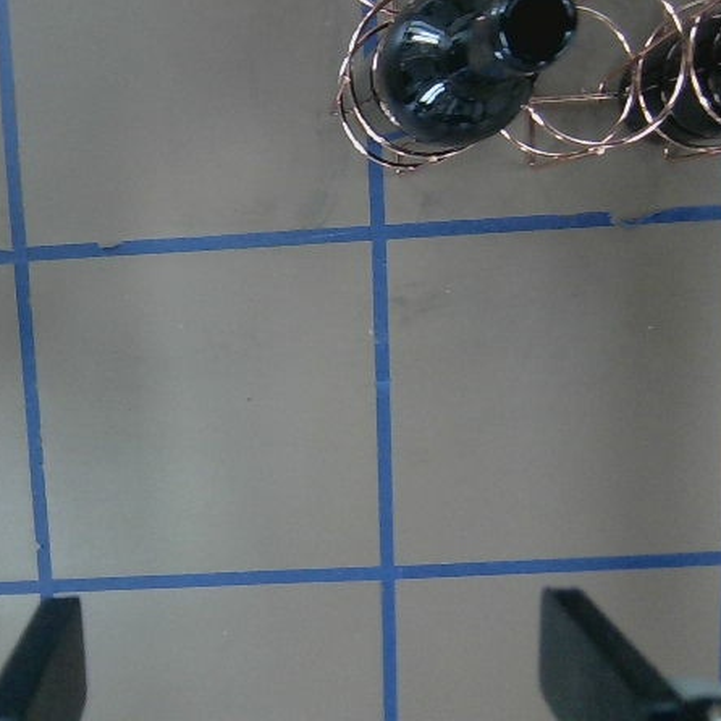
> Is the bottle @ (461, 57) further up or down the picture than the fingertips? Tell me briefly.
In the picture, the bottle @ (461, 57) appears further up.
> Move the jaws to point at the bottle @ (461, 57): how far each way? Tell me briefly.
About 7.3 cm right and 15.2 cm up.
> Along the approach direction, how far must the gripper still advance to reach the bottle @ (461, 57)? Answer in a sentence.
The bottle @ (461, 57) is 16.2 cm ahead.
